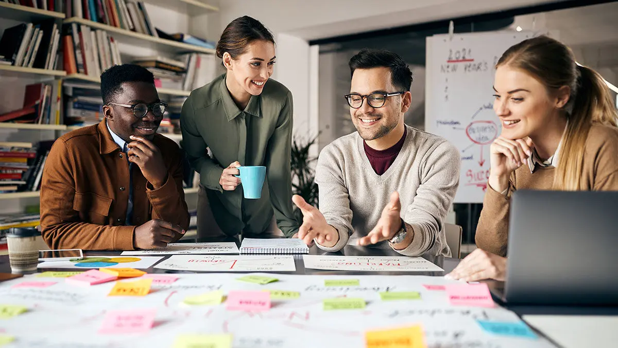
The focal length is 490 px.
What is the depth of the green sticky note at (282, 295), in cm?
99.8
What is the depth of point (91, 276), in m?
1.105
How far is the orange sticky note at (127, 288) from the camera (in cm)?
102.8
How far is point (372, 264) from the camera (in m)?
1.308
